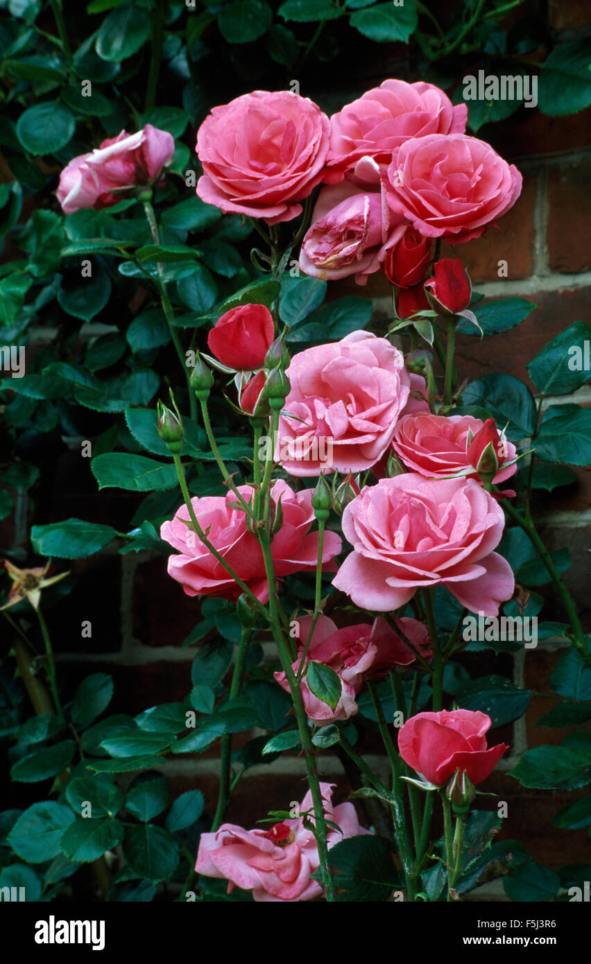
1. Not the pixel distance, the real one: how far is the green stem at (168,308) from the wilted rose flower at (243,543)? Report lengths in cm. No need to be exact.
25 cm.
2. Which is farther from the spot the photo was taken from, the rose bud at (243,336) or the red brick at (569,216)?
The red brick.
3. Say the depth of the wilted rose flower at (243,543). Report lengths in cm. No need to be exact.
62 cm.
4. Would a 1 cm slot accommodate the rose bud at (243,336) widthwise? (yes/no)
No.
